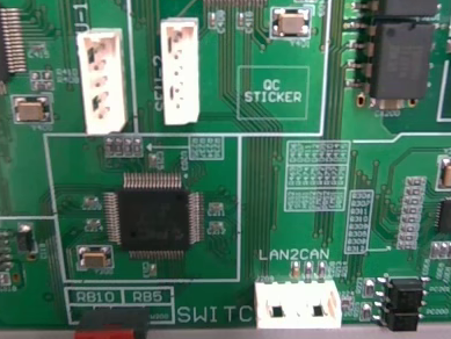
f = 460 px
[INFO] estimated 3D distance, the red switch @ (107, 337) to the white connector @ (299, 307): 1 in
